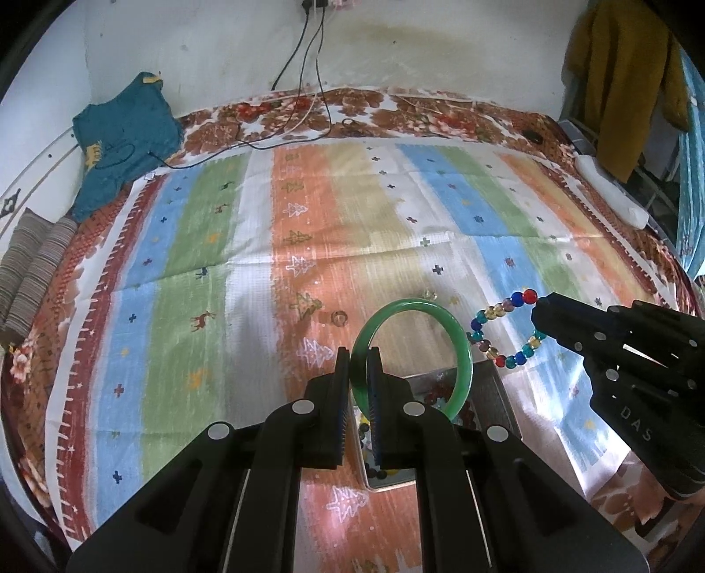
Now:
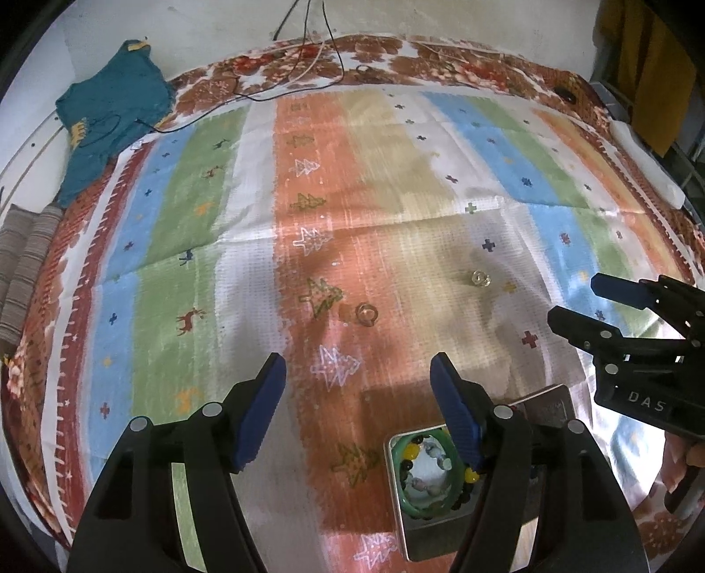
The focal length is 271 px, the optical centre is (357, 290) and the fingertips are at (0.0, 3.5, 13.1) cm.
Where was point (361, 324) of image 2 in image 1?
[335, 325]
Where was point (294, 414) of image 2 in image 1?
[282, 384]
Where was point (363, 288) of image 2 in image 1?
[337, 301]
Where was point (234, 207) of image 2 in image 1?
[239, 238]
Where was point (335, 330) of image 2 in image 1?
[315, 328]
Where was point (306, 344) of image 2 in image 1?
[294, 337]
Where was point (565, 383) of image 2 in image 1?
[499, 373]
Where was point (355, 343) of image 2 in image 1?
[330, 338]
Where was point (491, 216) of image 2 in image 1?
[442, 247]
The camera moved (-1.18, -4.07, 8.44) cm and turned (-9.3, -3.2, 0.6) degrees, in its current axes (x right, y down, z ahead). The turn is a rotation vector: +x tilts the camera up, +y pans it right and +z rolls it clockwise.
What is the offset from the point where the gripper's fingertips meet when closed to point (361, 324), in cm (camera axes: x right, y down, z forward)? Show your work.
Same point in image 1: (335, 325)
Lens distortion: small
Corrected for the turn = (335, 325) rotated by (9.3, 3.2, -0.6) degrees = (350, 281)
Shift in y = 281 - 324 = -43 px
Pixels from centre = 281 - 290 = -9 px
Depth = (focal length × move down - pixels from centre × move ahead) / shift = (271 × (-4.07) - (-9) × 8.44) / (-43) = (-1102.97 - (-75.96)) / (-43) = -1027.01 / (-43) = 23.9 cm
Right of the camera = (x - centre x) × depth / focal length = (361 - 357) × 23.9 / 271 = 0.4 cm
Down from the camera = (y - centre y) × depth / focal length = (324 - 290) × 23.9 / 271 = 3.0 cm
Offset = (right, down, depth) - fingertips = (0.4, 3.0, 23.9) - (0.0, 3.5, 13.1) = (0.4, -0.5, 10.8) cm
Between the fingers? no
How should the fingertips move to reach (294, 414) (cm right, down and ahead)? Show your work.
Same point in image 1: (282, 384)
Lens distortion: small
Corrected for the turn = (282, 384) rotated by (9.3, 3.2, -0.6) degrees = (302, 337)
Shift in y = 337 - 414 = -77 px
Pixels from centre = 337 - 290 = 47 px
Depth = (focal length × move down - pixels from centre × move ahead) / shift = (271 × (-4.07) - 47 × 8.44) / (-77) = (-1102.97 - 396.68) / (-77) = -1499.65 / (-77) = 19.5 cm
Right of the camera ≈ -5.0 cm
Down from the camera ≈ 9.8 cm
Offset = (right, down, depth) - fingertips = (-5.0, 9.8, 19.5) - (0.0, 3.5, 13.1) = (-5.0, 6.3, 6.4) cm
Between the fingers? no
